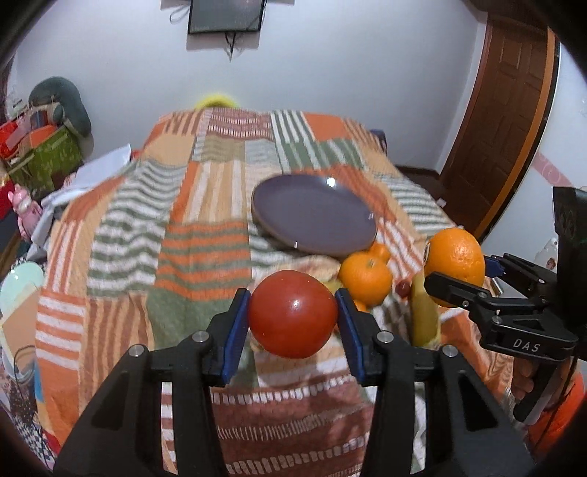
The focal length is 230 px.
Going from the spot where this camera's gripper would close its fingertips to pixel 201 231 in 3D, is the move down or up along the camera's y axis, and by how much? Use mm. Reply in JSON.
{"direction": "up", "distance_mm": 42}

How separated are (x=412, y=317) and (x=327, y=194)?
0.24 metres

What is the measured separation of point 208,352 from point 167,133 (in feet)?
1.76

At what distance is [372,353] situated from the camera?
0.230 feet

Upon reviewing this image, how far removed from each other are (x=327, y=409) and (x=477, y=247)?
177 millimetres

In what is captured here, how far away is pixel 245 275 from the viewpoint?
0.25m

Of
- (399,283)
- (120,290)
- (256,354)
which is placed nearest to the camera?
(256,354)

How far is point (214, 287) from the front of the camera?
23.0cm

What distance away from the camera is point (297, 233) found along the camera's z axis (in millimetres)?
302

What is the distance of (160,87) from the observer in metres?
0.92

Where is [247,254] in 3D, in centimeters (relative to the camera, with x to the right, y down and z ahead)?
(-5.7, 2.1, 26.6)

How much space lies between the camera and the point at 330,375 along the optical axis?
175 mm

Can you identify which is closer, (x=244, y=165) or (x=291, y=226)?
(x=291, y=226)

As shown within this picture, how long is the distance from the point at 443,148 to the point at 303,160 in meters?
2.10

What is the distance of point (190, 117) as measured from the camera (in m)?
0.49

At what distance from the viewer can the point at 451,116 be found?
1526 millimetres

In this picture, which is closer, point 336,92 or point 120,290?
point 120,290

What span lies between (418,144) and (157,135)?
2.02 meters

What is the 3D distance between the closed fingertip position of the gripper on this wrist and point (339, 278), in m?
0.12

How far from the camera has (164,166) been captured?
1.236 feet

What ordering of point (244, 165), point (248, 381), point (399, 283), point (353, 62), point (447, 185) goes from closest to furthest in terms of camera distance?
point (248, 381) → point (399, 283) → point (244, 165) → point (353, 62) → point (447, 185)

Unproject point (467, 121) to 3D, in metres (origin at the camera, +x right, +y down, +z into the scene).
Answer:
(1.587, -1.056, 1.415)

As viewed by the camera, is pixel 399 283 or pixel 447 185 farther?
pixel 447 185

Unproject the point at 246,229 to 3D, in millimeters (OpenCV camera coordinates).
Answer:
(-64, -9, 294)

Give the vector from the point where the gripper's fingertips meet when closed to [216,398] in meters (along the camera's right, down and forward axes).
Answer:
(-0.060, 0.090, 0.003)

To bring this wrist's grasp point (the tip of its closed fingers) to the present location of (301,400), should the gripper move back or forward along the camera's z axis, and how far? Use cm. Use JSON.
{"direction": "forward", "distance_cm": 2.4}

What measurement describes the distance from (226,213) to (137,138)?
4.348 ft
